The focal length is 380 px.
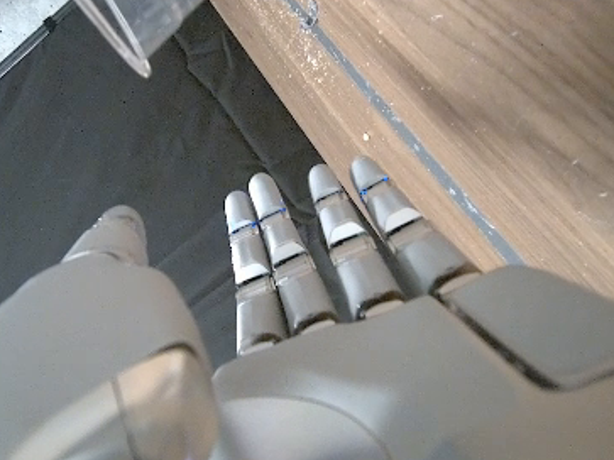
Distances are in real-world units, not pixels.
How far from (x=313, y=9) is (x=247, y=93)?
379 millimetres

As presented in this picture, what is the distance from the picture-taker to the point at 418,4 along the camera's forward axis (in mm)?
193

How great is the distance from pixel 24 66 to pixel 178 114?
0.485 metres

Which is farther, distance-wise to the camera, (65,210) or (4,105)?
(4,105)

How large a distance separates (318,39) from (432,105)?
14.3cm

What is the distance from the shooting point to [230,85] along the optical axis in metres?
0.674

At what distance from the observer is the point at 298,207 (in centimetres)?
57.1

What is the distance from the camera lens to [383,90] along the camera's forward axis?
0.279 meters

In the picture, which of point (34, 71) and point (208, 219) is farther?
point (34, 71)

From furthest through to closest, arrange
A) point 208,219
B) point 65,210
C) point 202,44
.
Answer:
point 202,44 > point 65,210 > point 208,219

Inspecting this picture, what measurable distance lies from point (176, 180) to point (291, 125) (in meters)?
0.214

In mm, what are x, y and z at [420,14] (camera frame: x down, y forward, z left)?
(-98, 197, -54)

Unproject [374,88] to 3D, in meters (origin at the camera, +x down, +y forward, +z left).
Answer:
(-0.096, 0.289, -0.048)

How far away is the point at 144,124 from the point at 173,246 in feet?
0.818

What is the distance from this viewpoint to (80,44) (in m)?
0.797

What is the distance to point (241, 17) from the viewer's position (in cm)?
55.5

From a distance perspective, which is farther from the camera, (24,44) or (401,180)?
(24,44)

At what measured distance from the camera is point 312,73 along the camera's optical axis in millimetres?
399

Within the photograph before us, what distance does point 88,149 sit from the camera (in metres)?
0.689

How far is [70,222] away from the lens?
0.641 meters

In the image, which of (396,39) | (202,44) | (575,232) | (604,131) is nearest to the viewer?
(604,131)

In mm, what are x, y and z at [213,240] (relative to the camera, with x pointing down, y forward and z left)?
(16, 575, 149)

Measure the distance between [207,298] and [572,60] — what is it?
0.493m
